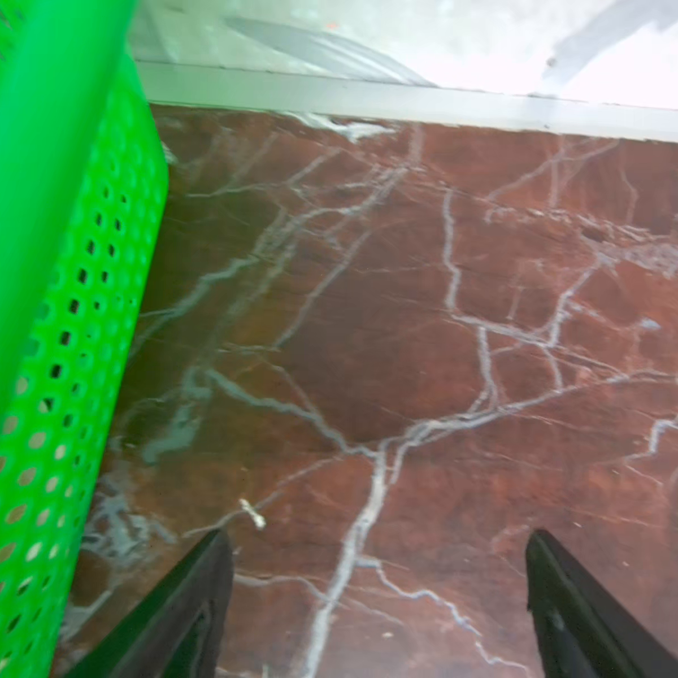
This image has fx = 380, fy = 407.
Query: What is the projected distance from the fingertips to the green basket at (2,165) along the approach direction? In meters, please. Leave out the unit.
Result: 0.017
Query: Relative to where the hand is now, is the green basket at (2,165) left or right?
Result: left
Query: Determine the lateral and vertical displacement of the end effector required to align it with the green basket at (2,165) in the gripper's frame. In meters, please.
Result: 0.070 left, then 0.083 up
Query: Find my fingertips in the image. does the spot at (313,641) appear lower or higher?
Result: lower
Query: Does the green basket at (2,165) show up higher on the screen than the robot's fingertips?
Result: yes
